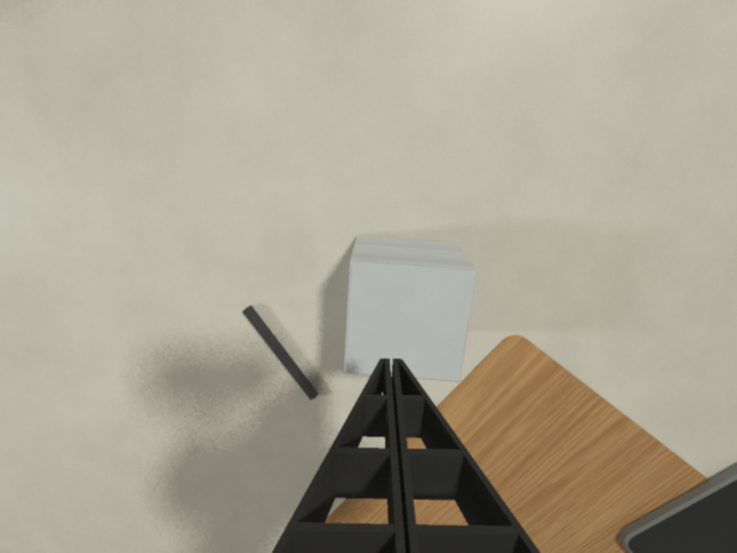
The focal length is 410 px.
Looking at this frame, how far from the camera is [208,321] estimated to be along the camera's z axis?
0.246 metres

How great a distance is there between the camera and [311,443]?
0.892ft

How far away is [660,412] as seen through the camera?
256mm

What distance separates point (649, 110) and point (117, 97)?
26.9 centimetres

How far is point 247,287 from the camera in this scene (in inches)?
9.37

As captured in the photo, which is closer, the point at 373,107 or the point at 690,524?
the point at 373,107

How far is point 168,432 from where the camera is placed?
27.3cm

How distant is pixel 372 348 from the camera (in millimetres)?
186

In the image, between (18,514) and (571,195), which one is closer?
(571,195)

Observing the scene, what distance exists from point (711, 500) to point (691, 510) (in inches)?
0.56

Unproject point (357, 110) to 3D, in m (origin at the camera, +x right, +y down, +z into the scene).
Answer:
(-0.005, -0.085, 0.206)

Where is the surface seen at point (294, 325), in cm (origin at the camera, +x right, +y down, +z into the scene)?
(-4.5, 2.9, 24.5)

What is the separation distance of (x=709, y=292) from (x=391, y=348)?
19.0cm

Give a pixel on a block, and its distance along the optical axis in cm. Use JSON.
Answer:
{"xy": [408, 306], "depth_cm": 17.9}

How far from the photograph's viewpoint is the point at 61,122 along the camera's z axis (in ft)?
0.696

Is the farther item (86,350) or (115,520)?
(115,520)

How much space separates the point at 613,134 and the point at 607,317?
0.102 meters

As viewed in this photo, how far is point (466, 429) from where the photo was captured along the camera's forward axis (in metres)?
0.264
